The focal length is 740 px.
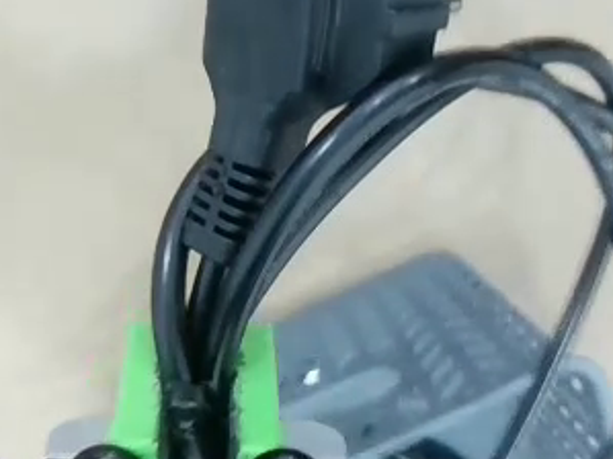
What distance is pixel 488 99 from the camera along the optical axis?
346 mm

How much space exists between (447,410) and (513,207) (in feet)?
0.48

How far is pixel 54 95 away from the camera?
31.0cm

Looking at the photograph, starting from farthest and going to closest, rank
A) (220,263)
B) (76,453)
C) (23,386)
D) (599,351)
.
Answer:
(599,351) → (23,386) → (220,263) → (76,453)

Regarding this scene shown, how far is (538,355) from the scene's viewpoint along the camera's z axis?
0.27m

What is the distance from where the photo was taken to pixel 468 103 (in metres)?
0.34

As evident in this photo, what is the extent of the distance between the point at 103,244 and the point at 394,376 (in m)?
0.15

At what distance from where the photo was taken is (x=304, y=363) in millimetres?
332

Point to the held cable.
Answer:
(314, 17)

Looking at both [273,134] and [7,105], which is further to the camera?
[7,105]

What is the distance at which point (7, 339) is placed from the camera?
0.35m

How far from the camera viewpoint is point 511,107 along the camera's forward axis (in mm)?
349

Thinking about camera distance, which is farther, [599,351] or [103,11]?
[599,351]

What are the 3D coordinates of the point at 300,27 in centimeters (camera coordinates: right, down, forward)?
(-0.1, -2.9, 10.4)

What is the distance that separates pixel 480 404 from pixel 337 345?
0.09 m

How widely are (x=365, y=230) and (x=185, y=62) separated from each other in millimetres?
118

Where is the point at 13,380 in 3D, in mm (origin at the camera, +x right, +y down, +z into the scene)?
(-150, 79, 359)

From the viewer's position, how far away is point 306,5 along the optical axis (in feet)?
0.34
